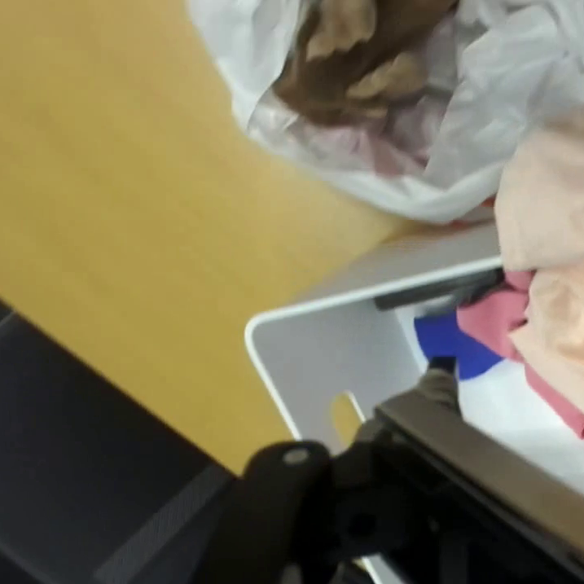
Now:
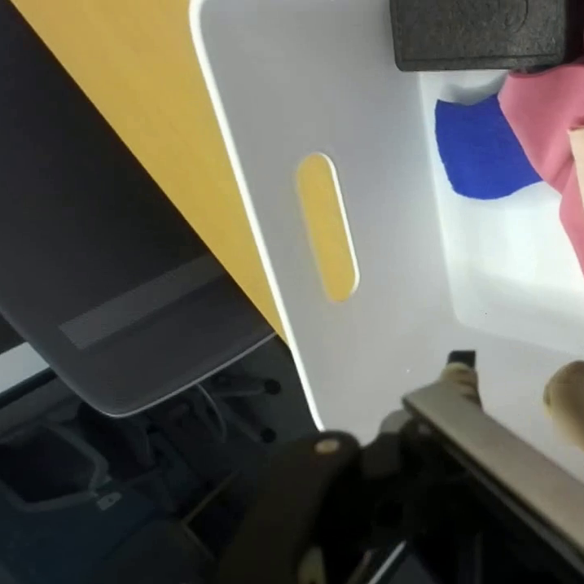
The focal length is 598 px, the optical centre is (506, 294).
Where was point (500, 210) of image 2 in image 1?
[481, 384]
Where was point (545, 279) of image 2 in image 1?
[530, 424]
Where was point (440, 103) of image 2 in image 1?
[416, 319]
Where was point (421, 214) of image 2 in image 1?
hidden
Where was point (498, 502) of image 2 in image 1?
on the gripper
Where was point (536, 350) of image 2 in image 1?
hidden
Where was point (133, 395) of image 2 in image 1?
out of view
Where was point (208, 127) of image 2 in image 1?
[227, 382]
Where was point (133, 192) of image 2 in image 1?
[162, 451]
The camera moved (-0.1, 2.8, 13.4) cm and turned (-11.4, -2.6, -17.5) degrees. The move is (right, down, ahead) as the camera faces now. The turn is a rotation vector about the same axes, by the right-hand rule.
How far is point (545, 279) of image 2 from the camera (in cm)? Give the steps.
Same point in image 1: (530, 424)
Lens distortion: small
Without the rotation = (530, 424) rotated by (11.4, 2.6, 17.5) degrees = (534, 310)
Shift in y = 310 - 279 = 31 px
Pixels from centre = 310 - 294 = 16 px
Depth = (focal length * move down - pixels from centre * move ahead) / shift = (598 * 2.8 - 16 * 13.4) / 31 = (1674.4 - 214.4) / 31 = 1460 / 31 = 47.1 cm
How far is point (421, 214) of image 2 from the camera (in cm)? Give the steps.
Same point in image 1: hidden, so can't triangulate
Depth by eye ≈ 46.6 cm
